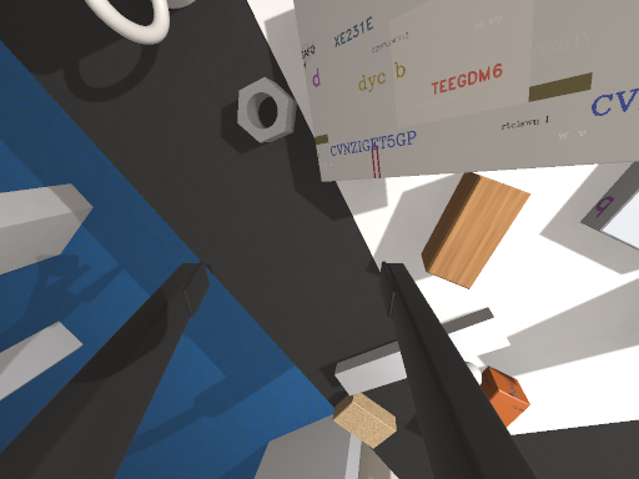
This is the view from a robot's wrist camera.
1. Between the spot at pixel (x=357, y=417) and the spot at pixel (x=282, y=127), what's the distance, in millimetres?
284
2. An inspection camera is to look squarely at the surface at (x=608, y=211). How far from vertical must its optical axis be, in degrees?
89
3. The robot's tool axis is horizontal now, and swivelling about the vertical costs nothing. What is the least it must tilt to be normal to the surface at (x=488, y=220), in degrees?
90
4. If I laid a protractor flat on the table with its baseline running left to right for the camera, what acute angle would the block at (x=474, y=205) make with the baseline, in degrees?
71
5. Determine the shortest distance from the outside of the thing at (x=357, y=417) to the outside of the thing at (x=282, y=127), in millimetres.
259
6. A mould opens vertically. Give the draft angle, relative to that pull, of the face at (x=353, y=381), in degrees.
90
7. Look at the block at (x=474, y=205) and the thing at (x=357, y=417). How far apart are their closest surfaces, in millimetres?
166
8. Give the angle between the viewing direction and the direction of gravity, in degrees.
23
